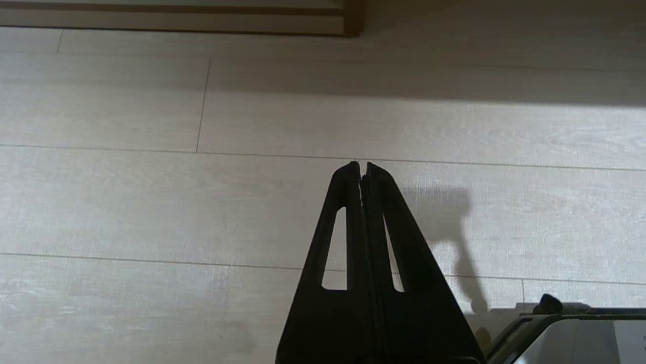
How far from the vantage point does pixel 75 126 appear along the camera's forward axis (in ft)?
2.387

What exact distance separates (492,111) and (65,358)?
33.25 inches

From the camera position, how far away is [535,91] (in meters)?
0.709

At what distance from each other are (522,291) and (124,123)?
0.763 meters

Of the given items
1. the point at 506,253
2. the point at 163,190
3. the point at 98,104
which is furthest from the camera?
the point at 98,104

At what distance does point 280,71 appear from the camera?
741mm

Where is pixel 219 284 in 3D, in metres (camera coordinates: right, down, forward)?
(-0.172, 0.171, 0.640)

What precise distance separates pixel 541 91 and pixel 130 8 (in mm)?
772

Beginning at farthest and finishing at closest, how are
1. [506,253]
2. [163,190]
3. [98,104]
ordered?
[98,104] > [163,190] > [506,253]

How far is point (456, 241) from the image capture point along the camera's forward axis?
64.4cm

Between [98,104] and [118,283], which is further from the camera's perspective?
[98,104]

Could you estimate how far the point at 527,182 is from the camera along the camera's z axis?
66.6 cm

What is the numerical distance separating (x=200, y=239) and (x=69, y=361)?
0.283m

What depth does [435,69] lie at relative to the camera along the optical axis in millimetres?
729

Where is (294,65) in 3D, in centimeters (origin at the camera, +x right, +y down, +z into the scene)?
(-5.5, -22.3, 74.3)

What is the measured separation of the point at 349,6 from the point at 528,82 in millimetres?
359

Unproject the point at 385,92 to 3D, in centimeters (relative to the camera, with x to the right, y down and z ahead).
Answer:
(11.6, -16.7, 72.1)

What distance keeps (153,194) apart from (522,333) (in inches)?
23.80

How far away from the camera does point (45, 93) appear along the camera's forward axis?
747 mm

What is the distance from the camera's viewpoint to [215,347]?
61.2 cm

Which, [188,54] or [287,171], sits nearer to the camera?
[287,171]

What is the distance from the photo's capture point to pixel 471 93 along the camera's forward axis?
0.714m

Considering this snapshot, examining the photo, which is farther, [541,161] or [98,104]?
[98,104]
